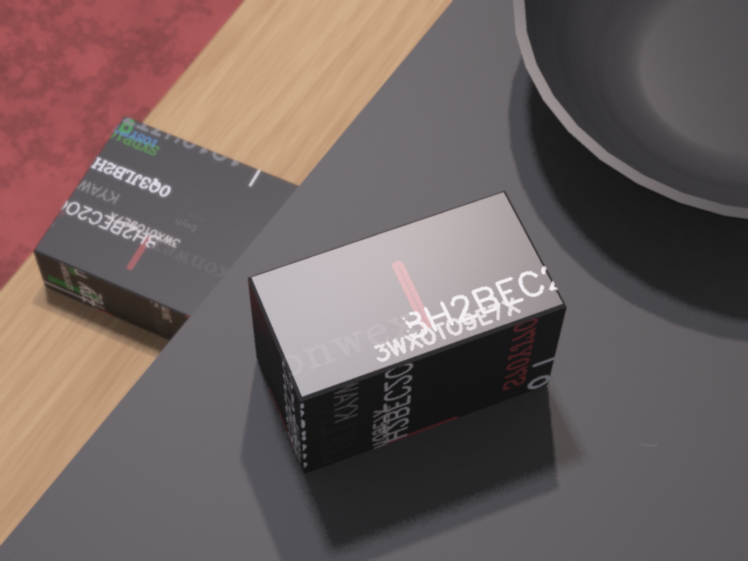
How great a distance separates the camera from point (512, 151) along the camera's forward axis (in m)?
0.443

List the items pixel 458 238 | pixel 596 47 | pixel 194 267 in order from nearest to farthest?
pixel 458 238, pixel 596 47, pixel 194 267

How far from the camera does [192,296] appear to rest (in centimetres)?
77.1

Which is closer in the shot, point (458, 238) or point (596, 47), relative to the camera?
point (458, 238)

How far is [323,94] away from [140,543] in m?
0.523

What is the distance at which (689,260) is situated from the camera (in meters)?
0.425

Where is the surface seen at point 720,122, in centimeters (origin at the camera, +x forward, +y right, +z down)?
(44.4, 9.7, -4.4)

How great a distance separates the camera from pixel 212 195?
80.0cm

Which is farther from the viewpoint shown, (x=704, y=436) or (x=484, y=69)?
(x=484, y=69)

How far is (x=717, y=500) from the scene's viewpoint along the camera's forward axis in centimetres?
39.1

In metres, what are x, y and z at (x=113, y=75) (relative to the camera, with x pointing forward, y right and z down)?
(1.936, -0.317, -0.250)

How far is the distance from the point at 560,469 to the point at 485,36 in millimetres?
137

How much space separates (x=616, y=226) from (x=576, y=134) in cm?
3.4

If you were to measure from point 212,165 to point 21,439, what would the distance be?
16.6 cm

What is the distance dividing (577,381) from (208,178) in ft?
1.405

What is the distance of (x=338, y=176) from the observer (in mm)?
438

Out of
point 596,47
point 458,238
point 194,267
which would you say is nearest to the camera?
point 458,238

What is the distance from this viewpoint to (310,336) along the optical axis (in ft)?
1.196

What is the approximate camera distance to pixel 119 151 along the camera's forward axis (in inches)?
32.01

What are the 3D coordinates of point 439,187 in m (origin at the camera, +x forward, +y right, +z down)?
(0.436, 0.018, -0.025)

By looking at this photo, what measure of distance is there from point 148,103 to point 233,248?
3.822 feet

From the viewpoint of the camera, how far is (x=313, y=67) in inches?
34.97

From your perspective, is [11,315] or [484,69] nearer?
[484,69]
